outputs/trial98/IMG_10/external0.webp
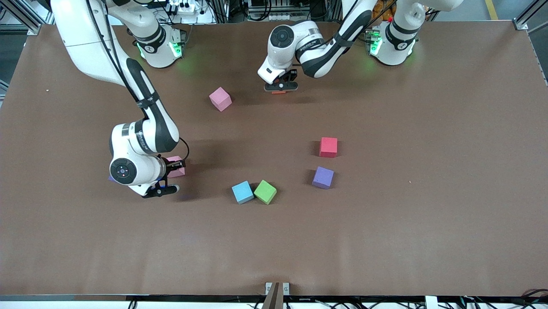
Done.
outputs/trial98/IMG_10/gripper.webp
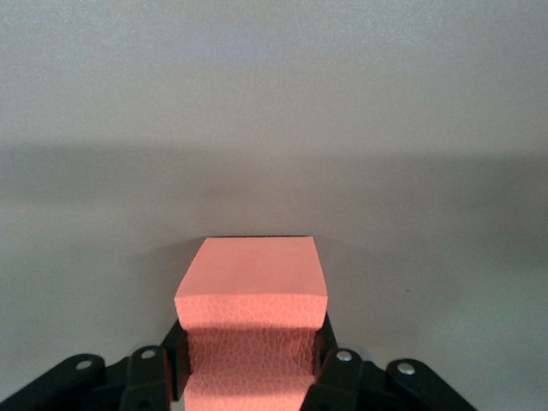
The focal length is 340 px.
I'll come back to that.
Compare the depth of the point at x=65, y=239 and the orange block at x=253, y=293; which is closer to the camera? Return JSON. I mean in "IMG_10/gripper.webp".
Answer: {"estimate": "orange block at x=253, y=293"}
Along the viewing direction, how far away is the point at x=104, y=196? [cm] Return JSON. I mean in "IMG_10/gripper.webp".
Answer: {"estimate_cm": 17.8}
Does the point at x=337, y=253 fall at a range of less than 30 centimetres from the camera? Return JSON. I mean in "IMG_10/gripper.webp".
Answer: {"estimate": true}
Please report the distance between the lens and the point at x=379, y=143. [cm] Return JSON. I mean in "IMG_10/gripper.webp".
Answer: {"estimate_cm": 17.0}
